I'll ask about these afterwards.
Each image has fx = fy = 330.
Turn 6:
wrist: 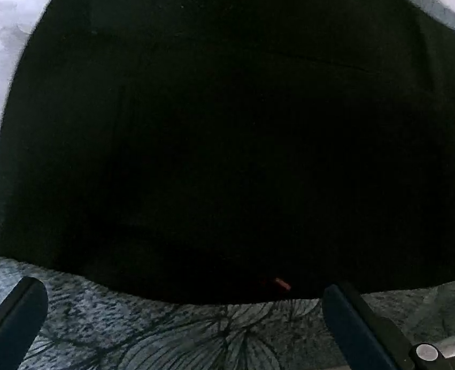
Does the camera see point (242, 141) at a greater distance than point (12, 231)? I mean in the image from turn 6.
Yes
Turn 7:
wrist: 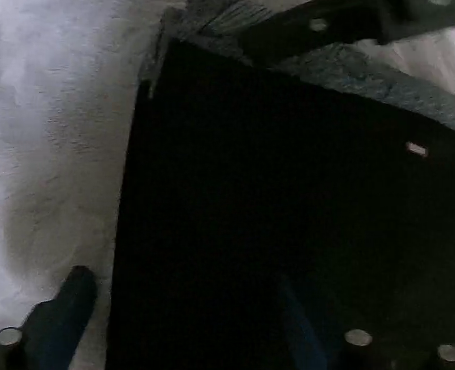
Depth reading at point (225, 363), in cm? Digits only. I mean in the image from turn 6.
13.7
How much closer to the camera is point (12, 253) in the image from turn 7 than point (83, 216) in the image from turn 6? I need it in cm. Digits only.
3.1
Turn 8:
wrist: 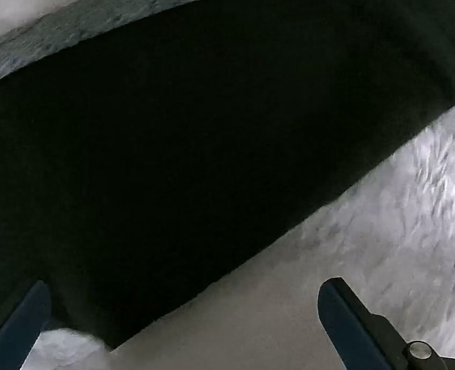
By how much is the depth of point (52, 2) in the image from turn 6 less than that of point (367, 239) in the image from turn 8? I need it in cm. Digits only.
4.1
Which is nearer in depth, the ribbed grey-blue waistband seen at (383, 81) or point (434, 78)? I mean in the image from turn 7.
ribbed grey-blue waistband seen at (383, 81)
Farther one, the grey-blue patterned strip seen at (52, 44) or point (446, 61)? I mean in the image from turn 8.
point (446, 61)
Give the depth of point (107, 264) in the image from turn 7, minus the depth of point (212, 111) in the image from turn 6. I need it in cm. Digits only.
-5.5
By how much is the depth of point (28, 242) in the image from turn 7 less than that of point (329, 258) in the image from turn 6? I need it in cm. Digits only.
6.2
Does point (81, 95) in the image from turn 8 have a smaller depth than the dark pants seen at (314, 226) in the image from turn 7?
No
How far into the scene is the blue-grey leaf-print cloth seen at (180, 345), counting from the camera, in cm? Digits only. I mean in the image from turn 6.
13.1
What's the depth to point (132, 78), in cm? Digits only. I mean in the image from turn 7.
13.3
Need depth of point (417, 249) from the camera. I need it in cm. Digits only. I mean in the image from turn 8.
20.1
